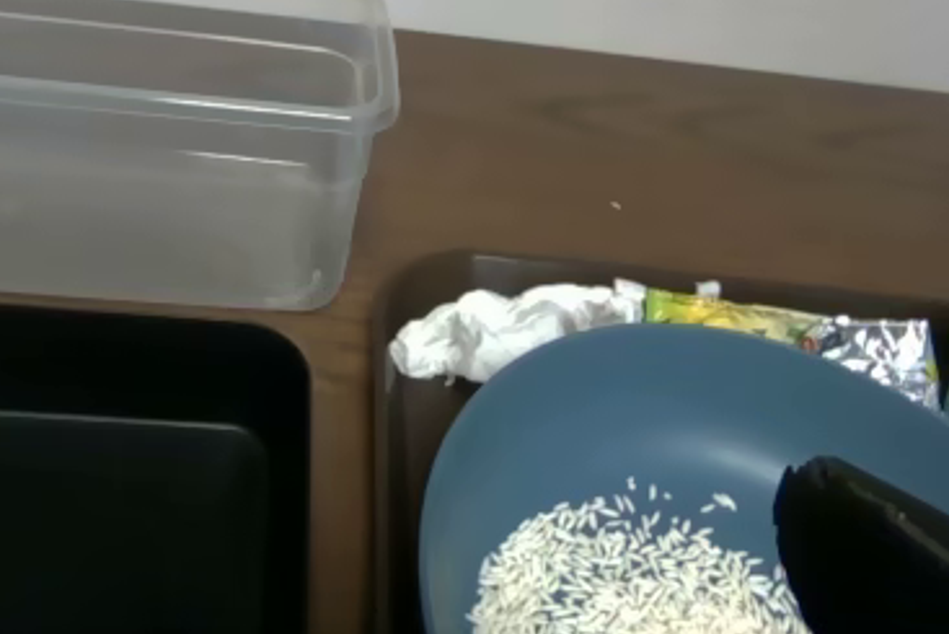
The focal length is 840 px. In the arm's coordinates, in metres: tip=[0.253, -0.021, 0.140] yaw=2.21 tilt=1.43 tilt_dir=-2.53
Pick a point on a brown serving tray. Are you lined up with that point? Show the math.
Brown serving tray: pixel (415, 404)
Where the gripper would land if lowered vertically: below the image
Error right in the image ≈ 0.039 m
Error up in the image ≈ 0.158 m
Image right, in the arm's axes = (cos(yaw), sin(yaw)) = (cos(2.21), sin(2.21)) = (-0.597, 0.803)
Image up, in the arm's axes = (-sin(yaw), cos(yaw)) = (-0.803, -0.597)
Move = error right × image right + error up × image up = 0.039 × (-0.597, 0.803) + 0.158 × (-0.803, -0.597) = (-0.150, -0.063) m
Goal = tip + move = (0.253, -0.021) + (-0.150, -0.063) = (0.103, -0.084) m
Length of the move = √((-0.150)² + (-0.063)²) = 0.163 m
Lined up (within 0.02 m)? 0.163 ≥ 0.02, so no
